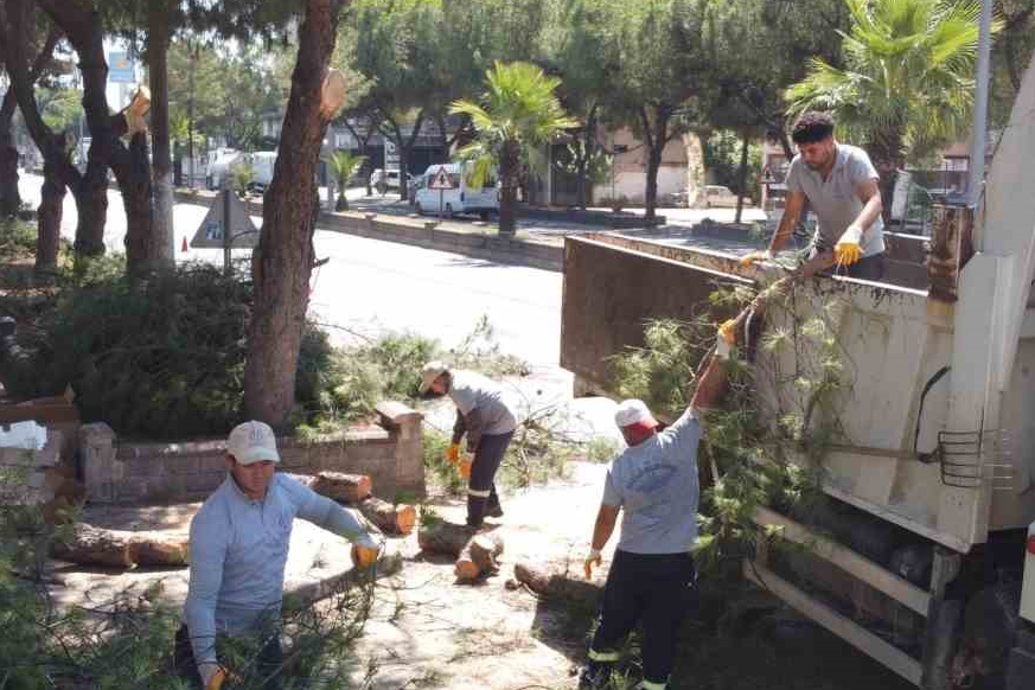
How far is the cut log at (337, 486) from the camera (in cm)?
943.8
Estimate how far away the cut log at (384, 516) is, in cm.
934.4
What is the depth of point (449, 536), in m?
8.977
